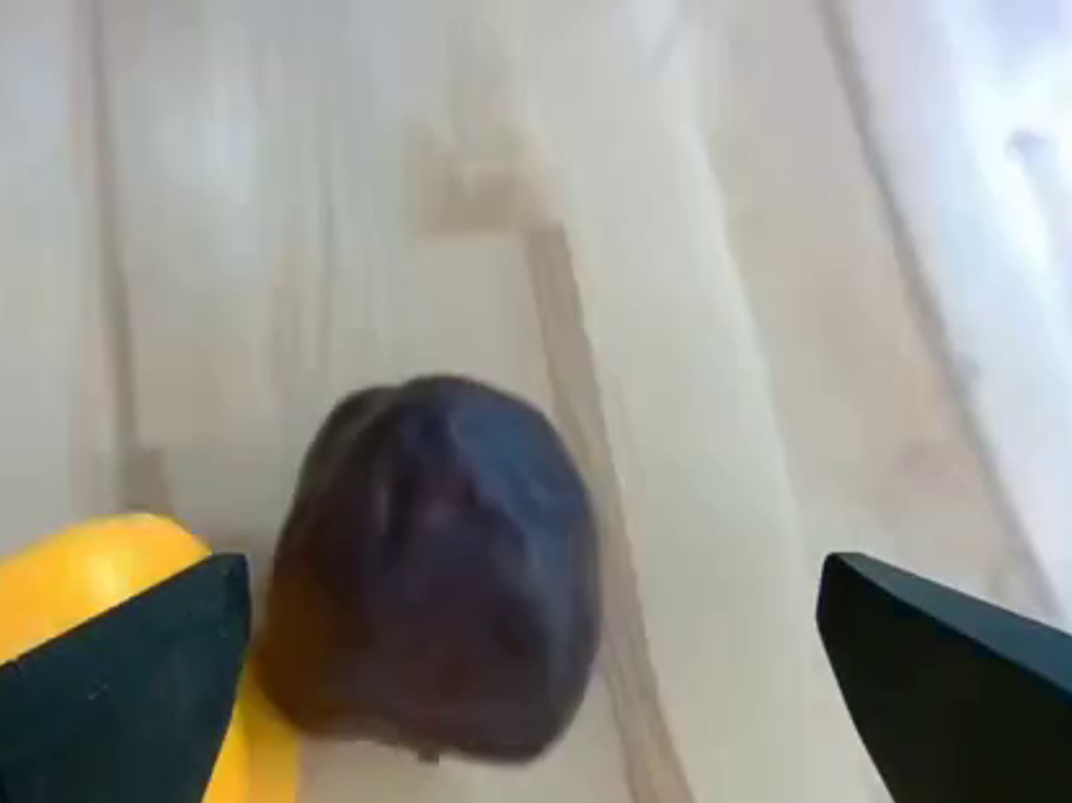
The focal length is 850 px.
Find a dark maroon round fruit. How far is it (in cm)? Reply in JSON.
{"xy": [432, 626], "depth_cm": 13.9}
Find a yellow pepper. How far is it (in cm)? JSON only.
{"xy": [34, 592], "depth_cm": 13.1}
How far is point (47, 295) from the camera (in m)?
0.218
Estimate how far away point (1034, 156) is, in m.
0.241
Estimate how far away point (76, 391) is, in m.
0.212
